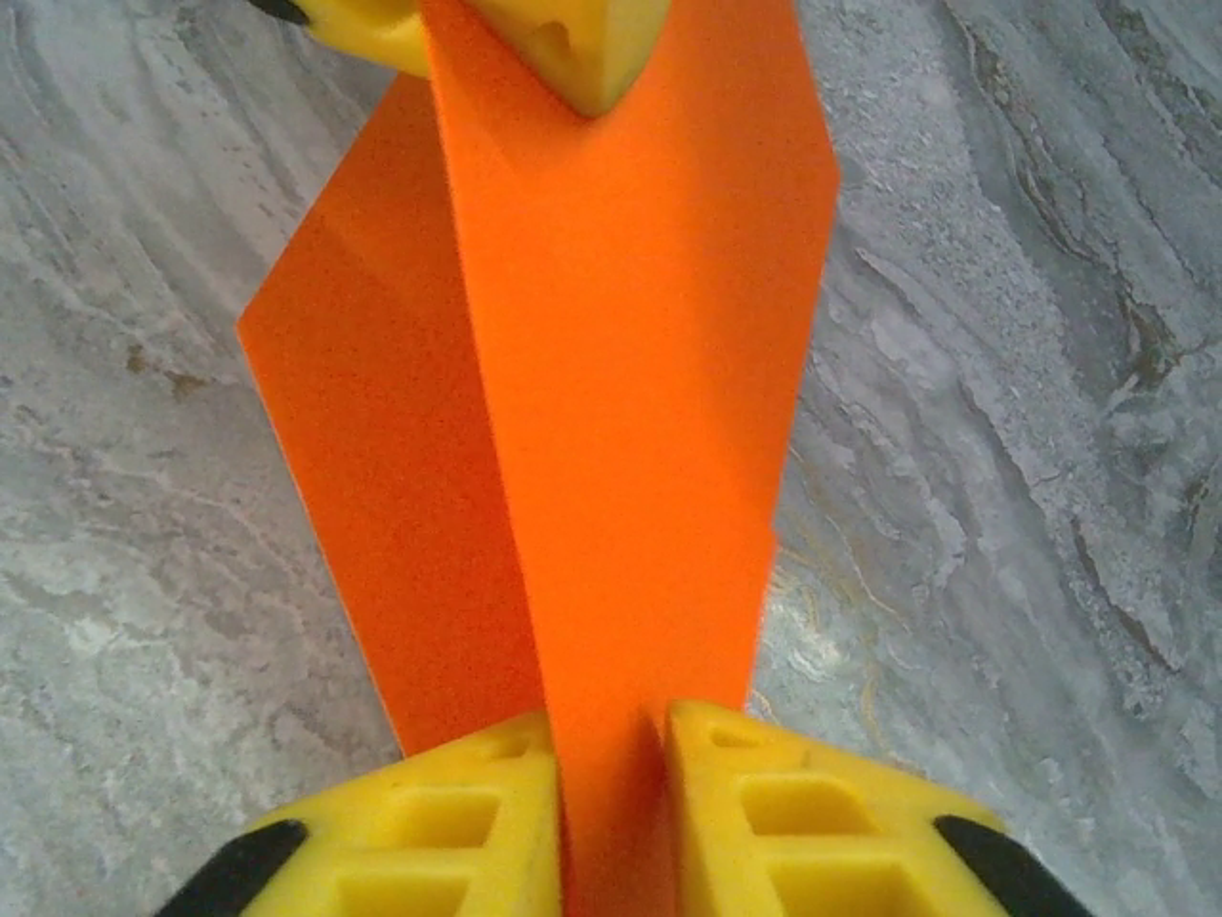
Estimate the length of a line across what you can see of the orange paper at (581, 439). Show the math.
True span ≈ 9.3 cm
Edges: (261, 382), (779, 475)
Apparent span = √((779 − 261)² + (475 − 382)²) = 526 px
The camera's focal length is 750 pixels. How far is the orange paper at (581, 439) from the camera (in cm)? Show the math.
Depth = focal length × true span / apparent span = 750 × 9.3 / 526 = 13.3 cm
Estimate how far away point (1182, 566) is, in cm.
18.1
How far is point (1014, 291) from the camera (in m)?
0.195
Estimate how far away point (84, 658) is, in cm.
9.8
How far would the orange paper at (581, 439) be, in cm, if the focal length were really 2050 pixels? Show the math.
Depth = focal length × true span / apparent span = 2050 × 9.3 / 526 = 36.2 cm
